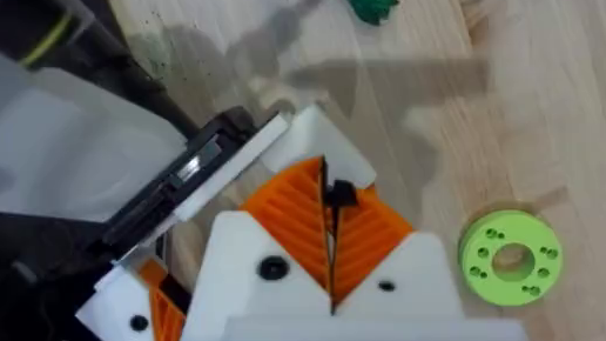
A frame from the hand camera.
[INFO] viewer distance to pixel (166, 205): 8.4 in
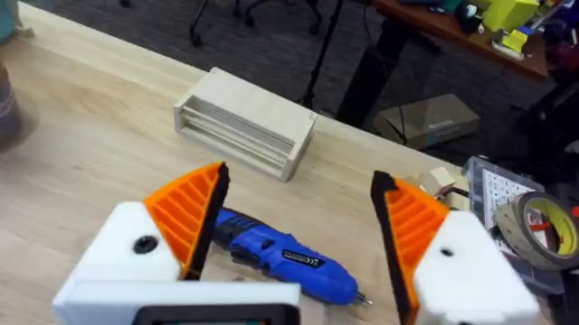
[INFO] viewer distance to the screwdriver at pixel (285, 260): 14.5 in
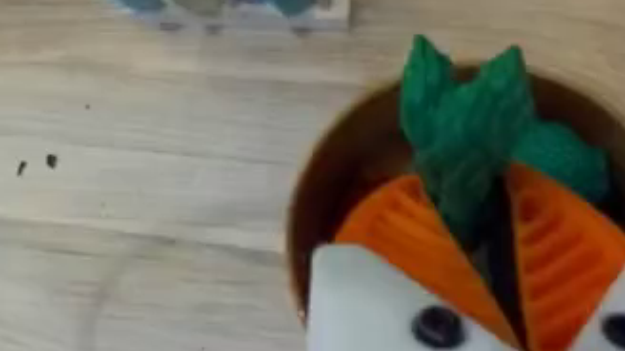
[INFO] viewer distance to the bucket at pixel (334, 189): 11.5 in
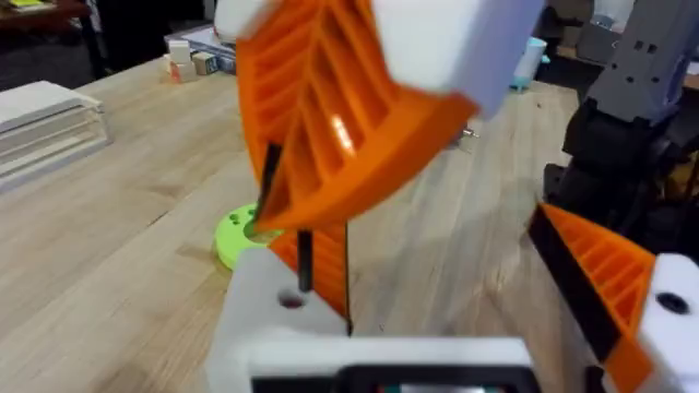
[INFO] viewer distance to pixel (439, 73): 3.2 in
